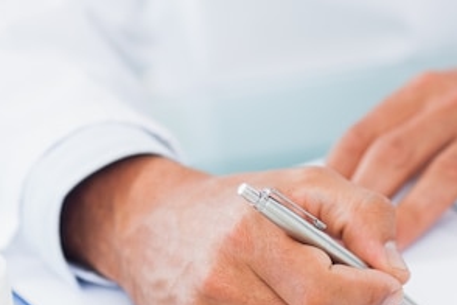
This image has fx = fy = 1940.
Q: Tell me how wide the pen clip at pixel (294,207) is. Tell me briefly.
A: Just about 5 mm.
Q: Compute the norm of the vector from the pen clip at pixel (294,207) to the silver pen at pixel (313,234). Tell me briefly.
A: About 27 mm apart.
